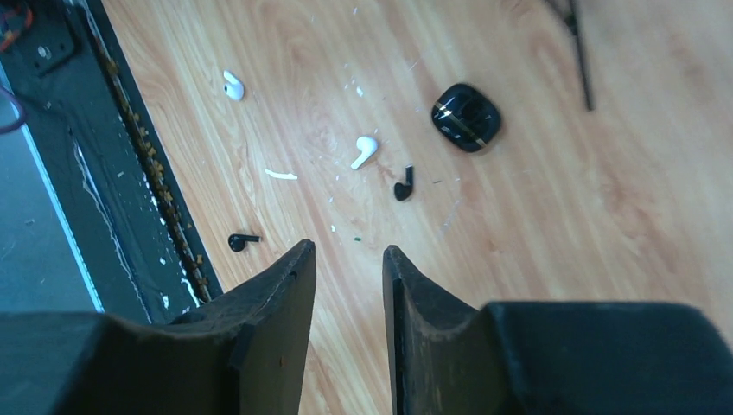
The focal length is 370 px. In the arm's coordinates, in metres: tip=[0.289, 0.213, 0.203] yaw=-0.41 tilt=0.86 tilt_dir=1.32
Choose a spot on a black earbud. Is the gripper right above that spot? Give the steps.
Black earbud: pixel (403, 188)
Going straight down, the gripper lands at: (398, 217)
Error right in the picture ≈ 0.005 m
Error up in the picture ≈ 0.026 m
Picture right, in the arm's axes = (cos(yaw), sin(yaw)) = (cos(-0.41), sin(-0.41)) = (0.917, -0.399)
Picture up, in the arm's axes = (-sin(yaw), cos(yaw)) = (0.399, 0.917)
Move = error right × picture right + error up × picture up = 0.005 × (0.917, -0.399) + 0.026 × (0.399, 0.917) = (0.015, 0.022) m
New position = tip + move = (0.289, 0.213) + (0.015, 0.022) = (0.304, 0.235) m
Length of the move = √(0.015² + 0.022²) = 0.027 m
Lined up (within 0.02 m)? 0.027 ≥ 0.02, so no
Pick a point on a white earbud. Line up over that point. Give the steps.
White earbud: pixel (367, 144)
Going straight down, the gripper lands at: (398, 217)
Error right in the picture ≈ -0.024 m
Error up in the picture ≈ 0.064 m
Picture right, in the arm's axes = (cos(yaw), sin(yaw)) = (cos(-0.41), sin(-0.41)) = (0.917, -0.399)
Picture up, in the arm's axes = (-sin(yaw), cos(yaw)) = (0.399, 0.917)
Move = error right × picture right + error up × picture up = -0.024 × (0.917, -0.399) + 0.064 × (0.399, 0.917) = (0.004, 0.068) m
New position = tip + move = (0.289, 0.213) + (0.004, 0.068) = (0.293, 0.281) m
Length of the move = √(0.004² + 0.068²) = 0.068 m
Lined up already (within 0.02 m)? 0.068 ≥ 0.02, so no
